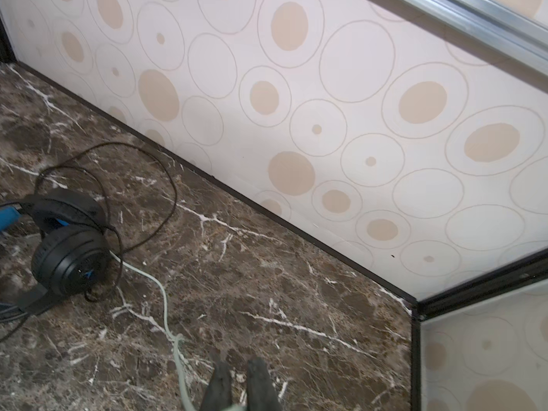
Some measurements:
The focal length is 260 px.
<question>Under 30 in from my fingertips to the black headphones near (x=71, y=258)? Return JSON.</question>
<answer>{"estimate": true}</answer>
